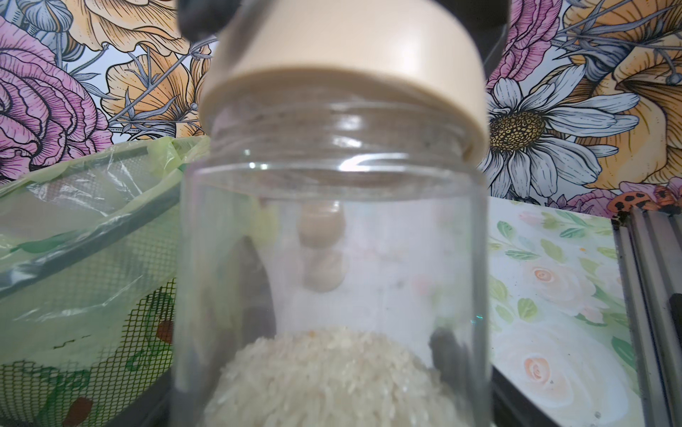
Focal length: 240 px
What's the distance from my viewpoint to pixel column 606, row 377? 258 mm
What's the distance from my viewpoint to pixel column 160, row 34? 451 mm
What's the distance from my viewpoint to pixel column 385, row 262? 65 mm
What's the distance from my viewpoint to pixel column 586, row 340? 287 mm
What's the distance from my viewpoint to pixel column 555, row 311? 319 mm
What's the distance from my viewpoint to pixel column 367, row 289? 61 mm
